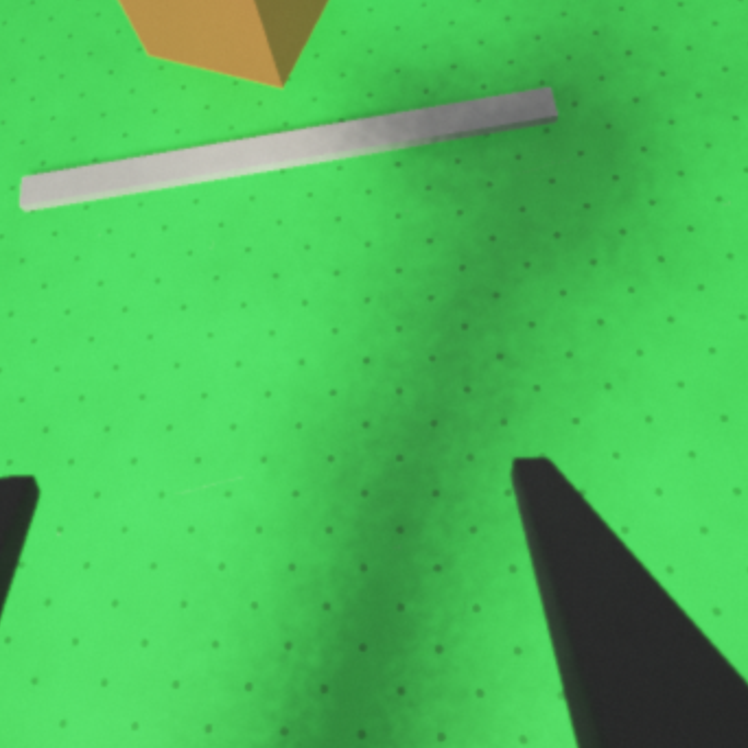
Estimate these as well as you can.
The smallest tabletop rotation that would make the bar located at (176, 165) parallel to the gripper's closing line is 4 deg.
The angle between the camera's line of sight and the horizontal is 70 deg.
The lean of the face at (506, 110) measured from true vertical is 89 deg.
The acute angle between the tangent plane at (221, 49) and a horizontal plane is 90 deg.
